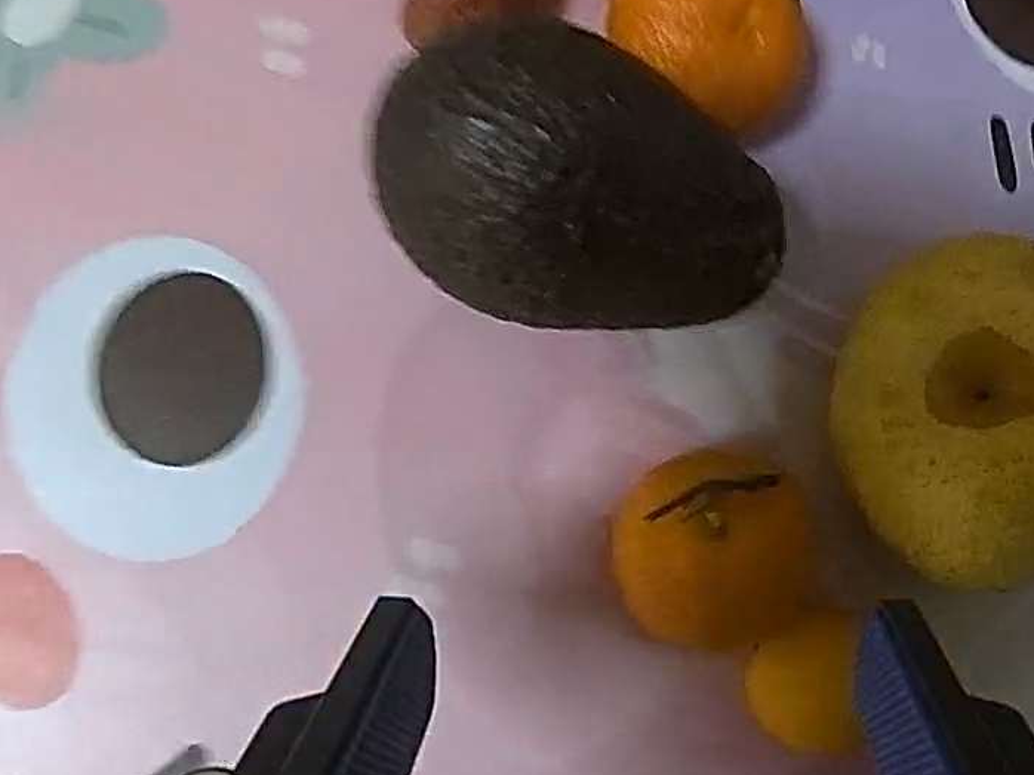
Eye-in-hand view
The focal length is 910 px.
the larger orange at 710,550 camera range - 16.0 cm.
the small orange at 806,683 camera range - 16.9 cm.
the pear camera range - 16.0 cm.
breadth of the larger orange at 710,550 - 3.9 cm.
